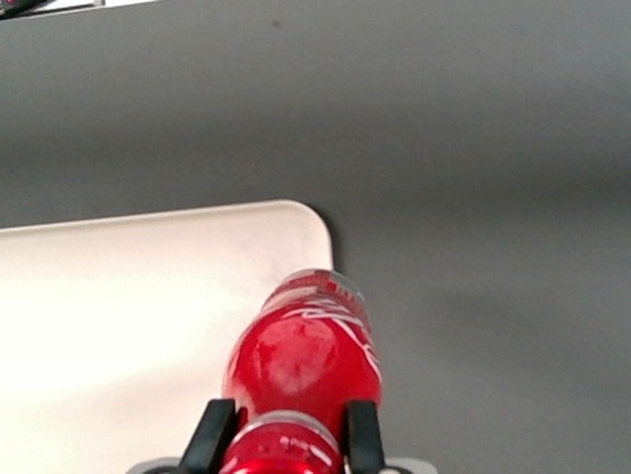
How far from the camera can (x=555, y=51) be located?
1.435 ft

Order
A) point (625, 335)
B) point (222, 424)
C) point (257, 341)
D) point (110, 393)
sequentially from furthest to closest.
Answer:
point (110, 393), point (625, 335), point (257, 341), point (222, 424)

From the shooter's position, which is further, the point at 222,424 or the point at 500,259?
the point at 500,259

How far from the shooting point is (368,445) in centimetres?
12.3

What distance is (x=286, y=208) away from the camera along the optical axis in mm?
452

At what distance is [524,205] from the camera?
1.425 feet

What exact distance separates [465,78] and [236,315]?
251mm

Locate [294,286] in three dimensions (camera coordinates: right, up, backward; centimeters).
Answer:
(-0.8, -1.9, -22.5)

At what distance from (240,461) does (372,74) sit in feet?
1.254

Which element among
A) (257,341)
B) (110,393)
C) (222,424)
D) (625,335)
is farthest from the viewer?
(110,393)

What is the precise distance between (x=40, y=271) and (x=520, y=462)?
397 millimetres

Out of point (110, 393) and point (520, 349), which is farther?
point (110, 393)

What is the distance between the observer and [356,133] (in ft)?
1.481

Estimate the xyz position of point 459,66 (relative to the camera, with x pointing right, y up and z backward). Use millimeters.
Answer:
(109, 130, -445)

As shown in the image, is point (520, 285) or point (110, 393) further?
point (110, 393)

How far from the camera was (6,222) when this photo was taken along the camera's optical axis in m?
0.479

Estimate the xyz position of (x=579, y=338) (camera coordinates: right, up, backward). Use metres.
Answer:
(0.192, -0.074, -0.425)

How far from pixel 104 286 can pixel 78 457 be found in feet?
0.444

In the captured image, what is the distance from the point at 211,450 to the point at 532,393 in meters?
0.358

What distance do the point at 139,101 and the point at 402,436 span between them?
1.084ft

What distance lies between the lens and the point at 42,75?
0.483 meters

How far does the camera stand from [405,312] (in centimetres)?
44.0

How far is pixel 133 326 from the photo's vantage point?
462 mm
